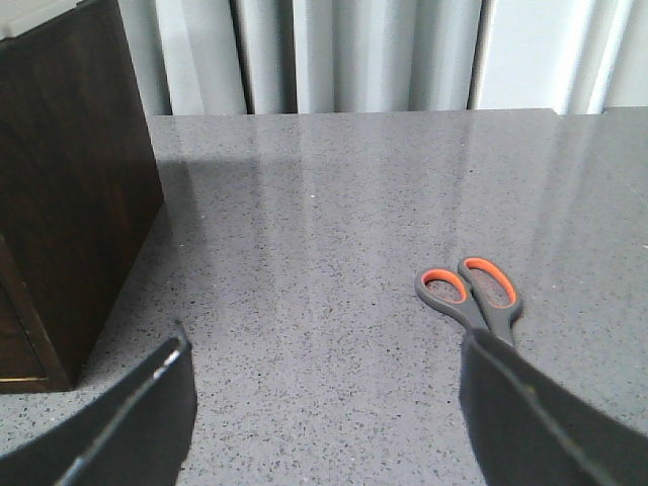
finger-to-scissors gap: 28.3cm.
